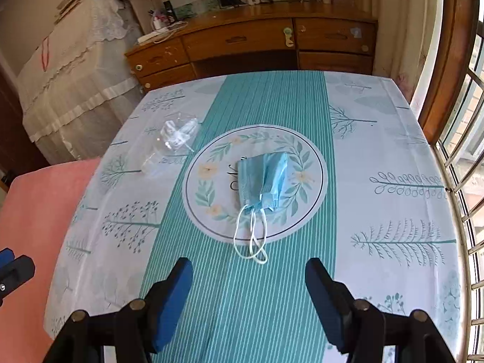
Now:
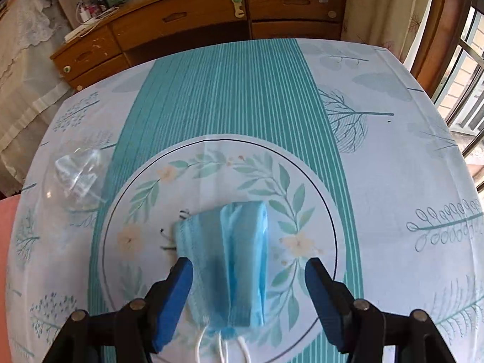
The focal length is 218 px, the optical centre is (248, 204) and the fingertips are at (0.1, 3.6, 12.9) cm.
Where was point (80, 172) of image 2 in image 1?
[182, 131]
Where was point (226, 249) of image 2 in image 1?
[264, 168]
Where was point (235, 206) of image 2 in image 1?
[271, 153]
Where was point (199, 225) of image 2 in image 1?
[251, 161]
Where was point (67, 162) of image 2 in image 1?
[172, 124]
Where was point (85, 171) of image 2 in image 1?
[184, 131]
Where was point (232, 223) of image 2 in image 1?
[269, 160]
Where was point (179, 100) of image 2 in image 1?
[244, 103]
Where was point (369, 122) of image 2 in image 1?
[357, 125]
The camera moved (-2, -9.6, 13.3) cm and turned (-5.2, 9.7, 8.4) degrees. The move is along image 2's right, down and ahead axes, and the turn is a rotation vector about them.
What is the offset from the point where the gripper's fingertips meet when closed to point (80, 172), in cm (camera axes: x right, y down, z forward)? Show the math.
Match in image 1: (182, 131)
Lens distortion: large, but it has little effect on this depth
Corrected for the turn = (182, 131) rotated by (5.2, -9.7, -8.4) degrees = (123, 116)
Shift in y = 116 - 172 = -56 px
Pixels from centre = 116 - 204 = -88 px
Depth = (focal length * move down - pixels from centre * move ahead) / shift = (218 * (-9.6) - (-88) * 13.3) / (-56) = (-2092.8 - (-1170.4)) / (-56) = -922.4 / (-56) = 16.5 cm
Right of the camera ≈ -16.5 cm
Down from the camera ≈ -3.2 cm
From the fingertips = (right, down, depth) - fingertips = (-16.5, -3.2, 16.5) - (0.1, 3.6, 12.9) = (-16.6, -6.8, 3.6) cm
Between the fingers? no
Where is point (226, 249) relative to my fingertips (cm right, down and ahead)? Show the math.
Match in image 1: (264, 168)
Lens distortion: small
Corrected for the turn = (264, 168) rotated by (5.2, -9.7, -8.4) degrees = (220, 148)
Shift in y = 148 - 249 = -101 px
Pixels from centre = 148 - 204 = -56 px
Depth = (focal length * move down - pixels from centre * move ahead) / shift = (218 * (-9.6) - (-56) * 13.3) / (-101) = (-2092.8 - (-744.8)) / (-101) = -1348 / (-101) = 13.3 cm
Right of the camera = (x - centre x) * depth / focal length = (226 - 248) * 13.3 / 218 = -1.3 cm
Down from the camera = (y - centre y) * depth / focal length = (249 - 204) * 13.3 / 218 = 2.7 cm
From the fingertips = (right, down, depth) - fingertips = (-1.3, 2.7, 13.3) - (0.1, 3.6, 12.9) = (-1.4, -0.9, 0.4) cm
Between the fingers? maybe
